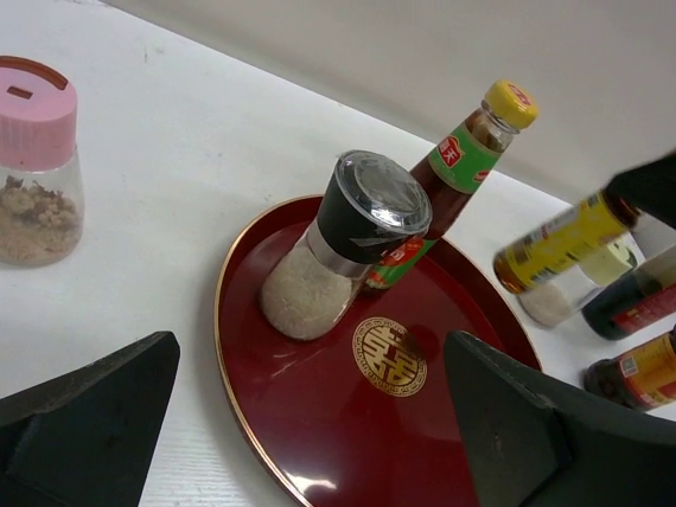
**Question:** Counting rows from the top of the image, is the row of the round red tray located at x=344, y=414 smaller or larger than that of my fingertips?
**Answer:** Larger.

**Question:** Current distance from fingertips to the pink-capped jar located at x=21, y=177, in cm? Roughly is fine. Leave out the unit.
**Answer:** 19

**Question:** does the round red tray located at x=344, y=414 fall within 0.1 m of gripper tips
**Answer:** No.

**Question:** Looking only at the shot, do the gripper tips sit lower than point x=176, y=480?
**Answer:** No.

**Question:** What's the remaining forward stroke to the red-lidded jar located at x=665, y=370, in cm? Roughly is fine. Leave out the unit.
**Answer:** 12

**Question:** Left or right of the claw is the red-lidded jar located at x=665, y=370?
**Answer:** right

